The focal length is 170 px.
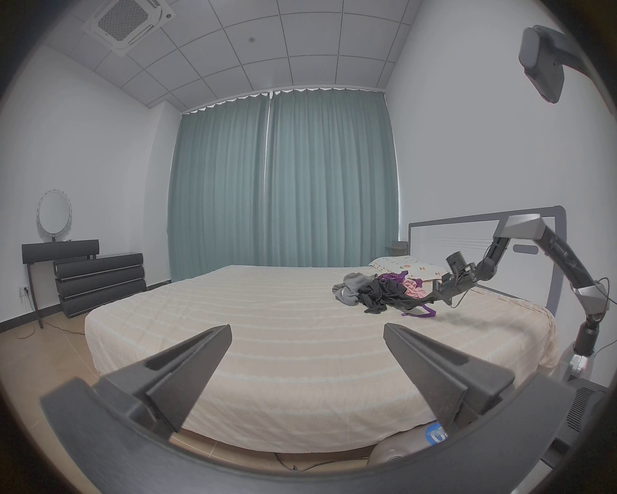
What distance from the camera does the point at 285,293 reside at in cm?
89.4

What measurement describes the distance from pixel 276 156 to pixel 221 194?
90.1cm

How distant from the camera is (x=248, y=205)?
2019mm

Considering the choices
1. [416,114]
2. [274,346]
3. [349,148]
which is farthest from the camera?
[349,148]

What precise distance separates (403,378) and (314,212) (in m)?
1.855

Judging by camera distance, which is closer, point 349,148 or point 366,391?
point 366,391

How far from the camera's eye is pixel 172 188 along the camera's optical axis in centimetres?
206.9

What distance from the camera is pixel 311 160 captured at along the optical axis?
6.394 ft

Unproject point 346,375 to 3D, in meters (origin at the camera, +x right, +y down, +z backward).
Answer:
(0.089, 0.297, -0.318)

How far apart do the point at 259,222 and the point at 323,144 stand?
4.241 ft

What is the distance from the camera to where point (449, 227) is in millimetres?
1032

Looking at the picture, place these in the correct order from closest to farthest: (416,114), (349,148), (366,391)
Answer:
(366,391)
(416,114)
(349,148)

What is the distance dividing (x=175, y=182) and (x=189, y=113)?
4.347 feet

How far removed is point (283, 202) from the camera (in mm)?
1999

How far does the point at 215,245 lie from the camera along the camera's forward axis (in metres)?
2.082

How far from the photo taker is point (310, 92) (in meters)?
1.885

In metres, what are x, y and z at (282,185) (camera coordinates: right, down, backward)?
(-0.316, -0.763, -1.985)

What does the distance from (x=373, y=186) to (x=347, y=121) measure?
3.215ft

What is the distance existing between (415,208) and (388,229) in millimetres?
487

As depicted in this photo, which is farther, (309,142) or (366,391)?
(309,142)

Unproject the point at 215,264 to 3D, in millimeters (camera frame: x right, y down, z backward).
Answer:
(-1273, 249, -2101)

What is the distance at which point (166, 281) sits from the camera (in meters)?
2.063
